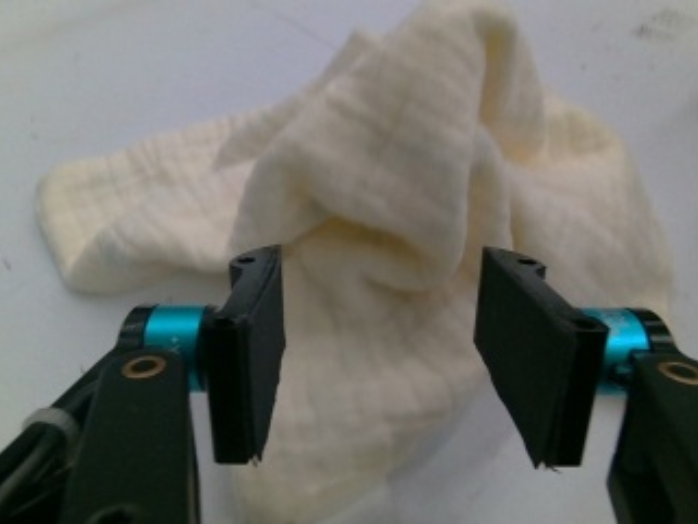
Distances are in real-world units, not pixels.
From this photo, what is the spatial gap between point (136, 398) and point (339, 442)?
0.09 metres

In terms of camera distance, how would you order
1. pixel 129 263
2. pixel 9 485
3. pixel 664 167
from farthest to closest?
pixel 664 167, pixel 129 263, pixel 9 485

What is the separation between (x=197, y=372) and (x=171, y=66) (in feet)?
0.74

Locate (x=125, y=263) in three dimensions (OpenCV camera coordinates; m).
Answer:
(-0.078, 0.000, 0.163)

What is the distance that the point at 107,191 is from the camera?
0.647 feet

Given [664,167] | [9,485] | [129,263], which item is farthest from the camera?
[664,167]

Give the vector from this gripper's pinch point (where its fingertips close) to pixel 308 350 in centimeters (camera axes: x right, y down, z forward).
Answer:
(-2.1, 2.3, 4.5)

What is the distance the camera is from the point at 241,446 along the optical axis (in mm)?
75

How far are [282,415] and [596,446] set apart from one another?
10.2 cm

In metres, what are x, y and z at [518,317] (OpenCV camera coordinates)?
(0.031, 0.010, 0.087)

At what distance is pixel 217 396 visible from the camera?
7.4 centimetres

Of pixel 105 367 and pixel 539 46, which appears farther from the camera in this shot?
pixel 539 46

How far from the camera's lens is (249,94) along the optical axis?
0.795 ft

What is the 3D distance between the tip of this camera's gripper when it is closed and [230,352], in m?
0.05

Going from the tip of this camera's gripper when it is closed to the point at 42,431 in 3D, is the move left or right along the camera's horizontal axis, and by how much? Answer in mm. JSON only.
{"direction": "left", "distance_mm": 47}

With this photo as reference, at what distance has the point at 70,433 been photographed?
61 millimetres

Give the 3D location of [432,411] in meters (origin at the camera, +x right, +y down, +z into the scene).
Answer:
(0.026, 0.047, 0.150)

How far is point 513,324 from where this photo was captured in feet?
0.29

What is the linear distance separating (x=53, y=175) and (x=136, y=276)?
0.07 m

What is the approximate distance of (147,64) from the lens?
0.826 ft

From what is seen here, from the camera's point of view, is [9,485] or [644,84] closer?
[9,485]

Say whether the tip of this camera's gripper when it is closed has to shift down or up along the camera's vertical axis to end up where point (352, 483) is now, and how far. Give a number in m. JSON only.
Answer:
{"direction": "down", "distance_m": 0.059}

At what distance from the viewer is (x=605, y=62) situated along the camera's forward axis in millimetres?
292

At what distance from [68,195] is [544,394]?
0.20 meters

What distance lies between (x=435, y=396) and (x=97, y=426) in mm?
112

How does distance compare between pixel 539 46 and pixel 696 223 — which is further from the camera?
pixel 539 46

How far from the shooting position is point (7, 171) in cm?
20.0
